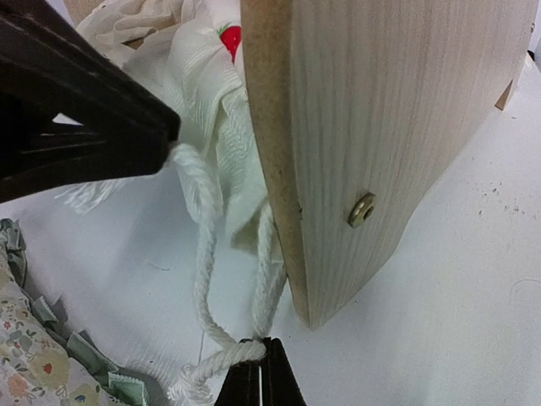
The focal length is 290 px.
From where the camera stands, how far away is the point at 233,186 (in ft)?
0.257

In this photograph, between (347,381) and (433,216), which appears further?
(433,216)

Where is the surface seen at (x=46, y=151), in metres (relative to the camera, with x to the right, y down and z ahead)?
(-0.067, -0.016, 0.071)

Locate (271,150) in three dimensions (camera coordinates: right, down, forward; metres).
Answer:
(0.001, -0.009, 0.050)

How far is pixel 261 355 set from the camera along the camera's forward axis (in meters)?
0.080

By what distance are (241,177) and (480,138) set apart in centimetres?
26.7

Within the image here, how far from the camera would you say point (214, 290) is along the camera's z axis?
17.3 cm

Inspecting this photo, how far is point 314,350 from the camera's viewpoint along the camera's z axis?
14.7 centimetres

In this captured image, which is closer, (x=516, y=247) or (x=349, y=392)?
(x=349, y=392)

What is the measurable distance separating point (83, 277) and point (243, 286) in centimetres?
12.5

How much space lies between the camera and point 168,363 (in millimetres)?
149

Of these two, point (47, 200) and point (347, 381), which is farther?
point (47, 200)

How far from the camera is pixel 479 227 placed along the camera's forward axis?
0.572ft

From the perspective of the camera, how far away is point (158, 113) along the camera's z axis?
0.068 metres

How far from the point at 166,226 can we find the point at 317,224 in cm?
16.0

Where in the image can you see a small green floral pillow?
[25,355]

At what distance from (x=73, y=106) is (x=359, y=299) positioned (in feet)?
0.546

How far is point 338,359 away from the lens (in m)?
0.142
